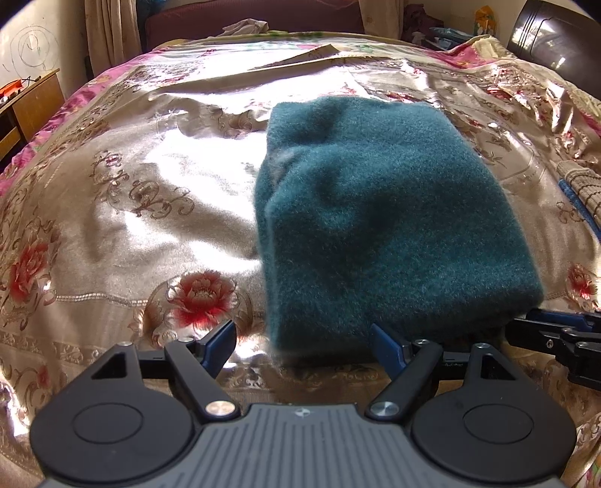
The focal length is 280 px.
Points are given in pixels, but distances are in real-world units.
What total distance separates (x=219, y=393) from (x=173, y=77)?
31.15 inches

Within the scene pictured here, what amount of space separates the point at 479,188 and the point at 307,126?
6.25 inches

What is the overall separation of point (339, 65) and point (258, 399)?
74.6 centimetres

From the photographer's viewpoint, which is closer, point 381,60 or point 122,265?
point 122,265

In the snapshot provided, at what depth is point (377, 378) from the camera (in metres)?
0.164

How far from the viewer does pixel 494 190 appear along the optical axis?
18.7 cm

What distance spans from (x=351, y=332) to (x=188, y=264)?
0.474 feet

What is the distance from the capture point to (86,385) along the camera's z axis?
0.185 ft

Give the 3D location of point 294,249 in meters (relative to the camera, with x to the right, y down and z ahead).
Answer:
(-0.005, -0.007, 0.160)

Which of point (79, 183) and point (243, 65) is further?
point (243, 65)

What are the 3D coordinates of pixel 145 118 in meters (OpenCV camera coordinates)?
(-0.267, -0.241, 0.377)

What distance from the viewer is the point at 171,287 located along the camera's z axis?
204 mm

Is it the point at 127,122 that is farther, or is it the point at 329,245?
the point at 127,122

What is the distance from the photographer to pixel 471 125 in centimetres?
40.0

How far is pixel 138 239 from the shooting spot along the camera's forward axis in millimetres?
230

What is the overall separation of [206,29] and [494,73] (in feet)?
5.997

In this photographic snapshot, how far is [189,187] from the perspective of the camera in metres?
0.272

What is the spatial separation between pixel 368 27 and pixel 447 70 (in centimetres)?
126.2

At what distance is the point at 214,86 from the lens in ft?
1.484

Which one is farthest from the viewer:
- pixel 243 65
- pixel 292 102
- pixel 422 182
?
pixel 243 65

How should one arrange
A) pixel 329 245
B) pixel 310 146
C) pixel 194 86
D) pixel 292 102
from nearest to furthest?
pixel 329 245 → pixel 310 146 → pixel 292 102 → pixel 194 86

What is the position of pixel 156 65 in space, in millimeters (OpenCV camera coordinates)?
(-488, -654, 673)

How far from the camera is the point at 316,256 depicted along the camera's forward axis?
0.534ft
